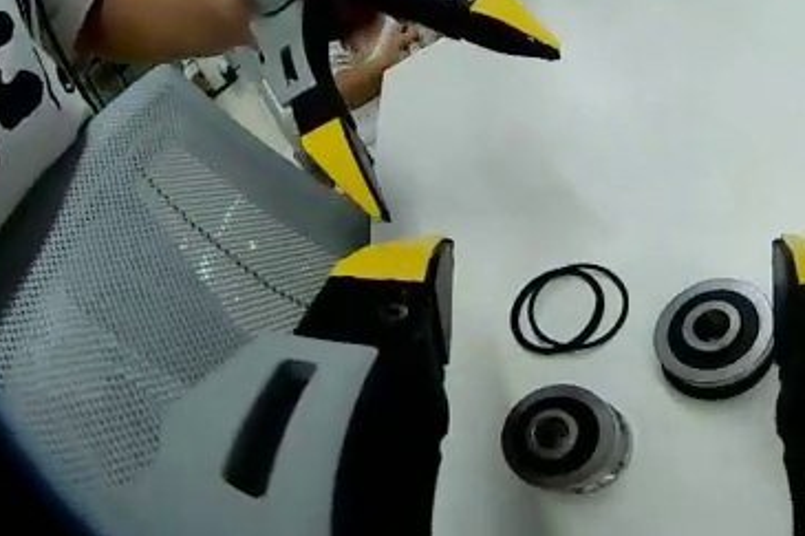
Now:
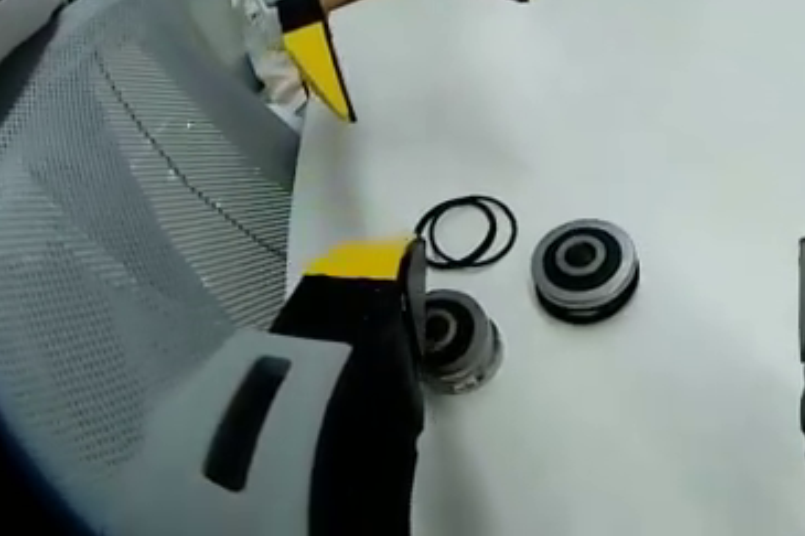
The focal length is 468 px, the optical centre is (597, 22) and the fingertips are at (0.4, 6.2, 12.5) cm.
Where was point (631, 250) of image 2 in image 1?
[767, 310]
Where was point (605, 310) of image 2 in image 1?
[745, 382]
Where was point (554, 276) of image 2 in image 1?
[683, 353]
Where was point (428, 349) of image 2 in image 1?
[544, 455]
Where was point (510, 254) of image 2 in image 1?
[625, 329]
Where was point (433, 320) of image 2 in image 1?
[547, 423]
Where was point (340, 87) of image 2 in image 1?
[368, 186]
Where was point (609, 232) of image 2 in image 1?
[740, 292]
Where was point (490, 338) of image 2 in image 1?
[618, 432]
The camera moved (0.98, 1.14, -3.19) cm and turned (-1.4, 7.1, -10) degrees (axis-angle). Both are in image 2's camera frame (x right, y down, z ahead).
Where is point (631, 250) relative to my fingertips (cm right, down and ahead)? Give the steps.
In image 1: (767, 310)
Lens distortion: too large to triangulate
Depth ≈ 16.5 cm
Right of the camera ≈ 1.3 cm
Down from the camera ≈ 8.8 cm
From the fingertips = (right, down, depth) - fingertips = (1.3, 8.8, 16.5) - (0.4, 6.2, 12.5) = (0.9, 2.6, 4.0) cm
Between the fingers? no
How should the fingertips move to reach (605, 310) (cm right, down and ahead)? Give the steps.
In image 1: (745, 382)
Lens distortion: too large to triangulate
Depth ≈ 15.3 cm
Right of the camera ≈ 0.3 cm
Down from the camera ≈ 10.9 cm
From the fingertips = (right, down, depth) - fingertips = (0.3, 10.9, 15.3) - (0.4, 6.2, 12.5) = (-0.1, 4.7, 2.8) cm
Between the fingers? no
